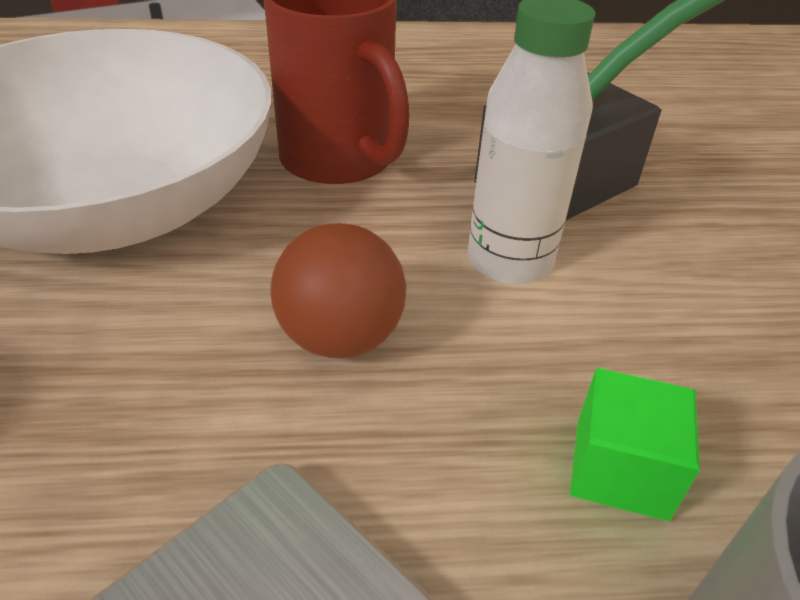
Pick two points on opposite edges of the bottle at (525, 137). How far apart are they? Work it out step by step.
Real size: about 4.4 cm
Opposite edges: (483, 129), (582, 149)
Apparent size = sqrt((582 - 483)^2 + (149 - 129)^2) = 101 px
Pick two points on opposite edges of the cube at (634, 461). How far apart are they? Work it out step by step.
Real size: about 4.7 cm
Opposite edges: (624, 509), (653, 380)
Apparent size = sqrt((653 - 624)^2 + (509 - 380)^2) = 132 px
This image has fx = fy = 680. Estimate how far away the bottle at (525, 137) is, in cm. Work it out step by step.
Distance = focal length * real size / apparent size = 680 * 4.4 / 101 = 29.6 cm
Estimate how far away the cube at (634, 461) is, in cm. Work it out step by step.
Distance = focal length * real size / apparent size = 680 * 4.7 / 132 = 24.2 cm
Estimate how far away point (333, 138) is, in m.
0.377
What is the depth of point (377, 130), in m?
0.387
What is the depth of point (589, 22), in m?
0.263
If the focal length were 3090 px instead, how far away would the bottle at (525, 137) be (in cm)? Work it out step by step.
Distance = focal length * real size / apparent size = 3090 * 4.4 / 101 = 134.6 cm
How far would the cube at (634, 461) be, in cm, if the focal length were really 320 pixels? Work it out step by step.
Distance = focal length * real size / apparent size = 320 * 4.7 / 132 = 11.4 cm
